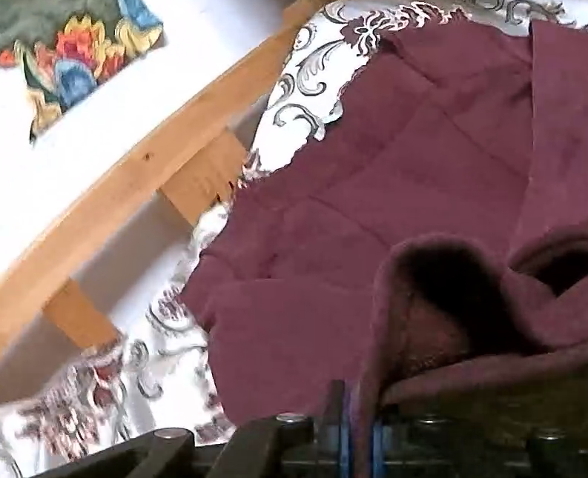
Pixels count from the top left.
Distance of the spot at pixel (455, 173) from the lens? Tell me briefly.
Depth: 16.8 inches.
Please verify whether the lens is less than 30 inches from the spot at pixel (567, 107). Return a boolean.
True
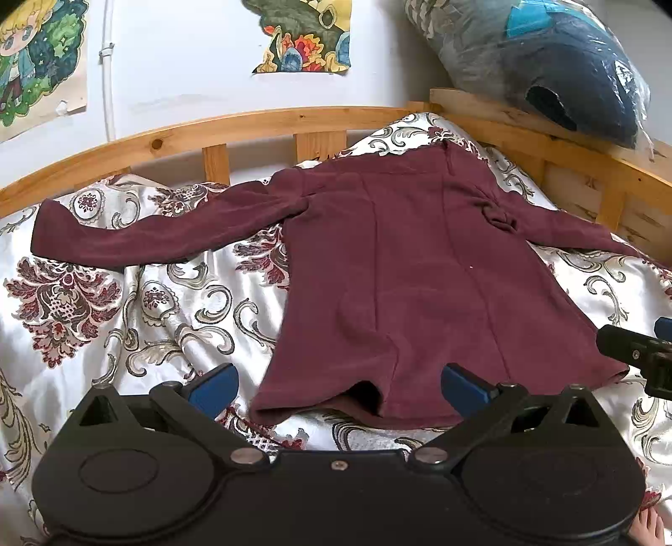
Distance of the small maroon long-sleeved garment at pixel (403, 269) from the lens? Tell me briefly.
Depth: 15.0 inches.
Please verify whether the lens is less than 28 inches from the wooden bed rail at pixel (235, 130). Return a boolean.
True
